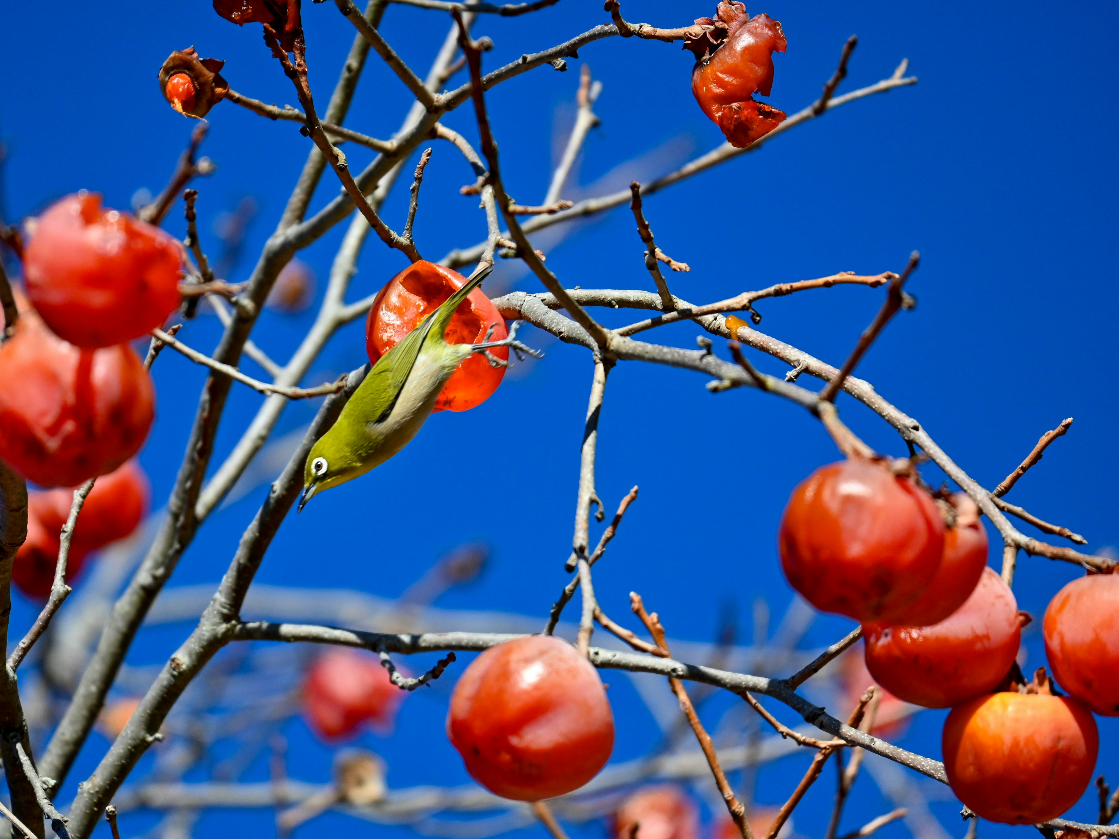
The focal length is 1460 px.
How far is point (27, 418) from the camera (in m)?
0.497
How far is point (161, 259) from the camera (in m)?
0.506
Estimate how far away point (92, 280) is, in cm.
48.6
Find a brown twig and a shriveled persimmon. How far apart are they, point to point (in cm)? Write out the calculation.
Brown twig: pixel (873, 329), depth ≈ 48.1 cm
Shriveled persimmon: pixel (63, 408), depth ≈ 49.5 cm
Offset in the image plane ≈ 27.1 cm
Depth offset = 49.5 − 48.1 = 1.4 cm
Total distance = √(offset in the image plane² + depth offset²) = √(27.1² + 1.4²) = 27.1 cm
